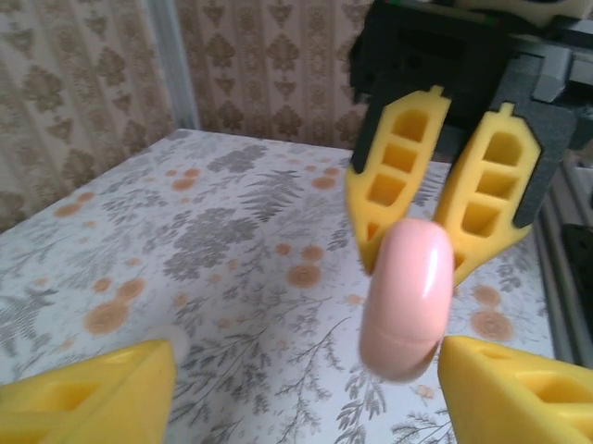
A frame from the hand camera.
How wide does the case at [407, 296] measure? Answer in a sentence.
From the image, the width of the case at [407, 296] is estimated at 2.1 centimetres.
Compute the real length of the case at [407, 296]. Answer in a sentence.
The span of the case at [407, 296] along its longest direction is 4.6 centimetres.
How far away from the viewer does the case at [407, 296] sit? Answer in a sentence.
From the look of it, the case at [407, 296] is 9.0 centimetres from the camera.
